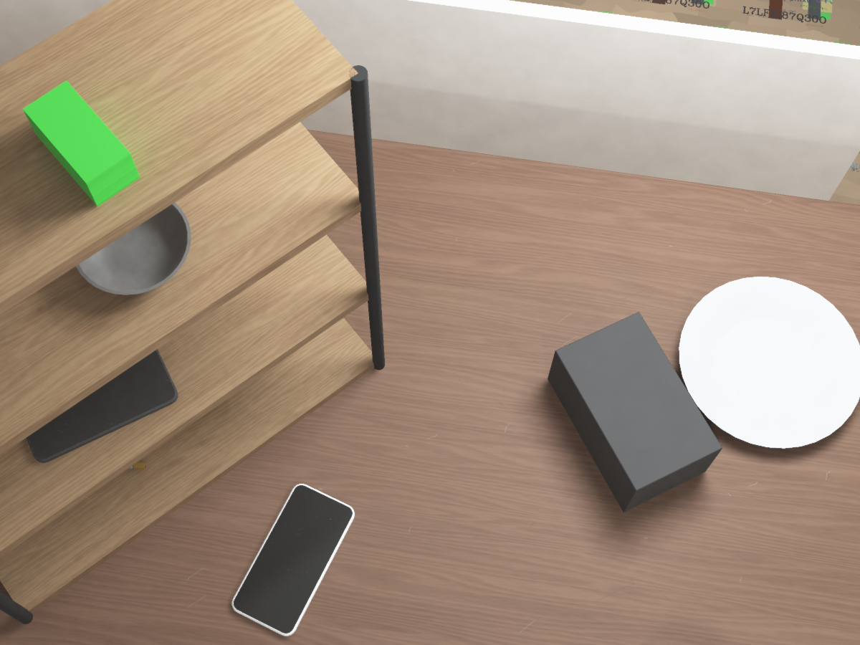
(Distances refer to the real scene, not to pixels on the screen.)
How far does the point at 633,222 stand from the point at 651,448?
1.118 ft

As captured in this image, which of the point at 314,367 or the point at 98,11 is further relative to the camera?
the point at 314,367

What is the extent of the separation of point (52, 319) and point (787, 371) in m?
0.866

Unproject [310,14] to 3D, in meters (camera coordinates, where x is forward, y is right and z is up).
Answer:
(1.654, -0.157, 0.405)

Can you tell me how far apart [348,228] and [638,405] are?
43.6cm

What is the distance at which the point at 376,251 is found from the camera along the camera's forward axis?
1.221m

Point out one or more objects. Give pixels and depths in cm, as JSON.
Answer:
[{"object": "box", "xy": [632, 411], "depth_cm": 139.0}, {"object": "block", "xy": [82, 142], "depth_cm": 88.7}]

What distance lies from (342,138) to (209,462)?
464 mm

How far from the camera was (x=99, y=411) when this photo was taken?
1249 millimetres

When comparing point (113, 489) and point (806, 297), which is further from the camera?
point (806, 297)

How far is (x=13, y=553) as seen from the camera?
1.397m

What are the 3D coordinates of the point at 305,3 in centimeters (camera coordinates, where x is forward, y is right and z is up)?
(163.3, -16.2, 41.5)

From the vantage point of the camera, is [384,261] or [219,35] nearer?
[219,35]

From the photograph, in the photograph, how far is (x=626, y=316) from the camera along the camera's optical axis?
60.44 inches

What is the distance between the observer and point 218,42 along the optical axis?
0.963 metres

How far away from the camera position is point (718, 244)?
1.576m

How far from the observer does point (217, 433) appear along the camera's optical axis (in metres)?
1.455

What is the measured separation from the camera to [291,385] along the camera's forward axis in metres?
1.479
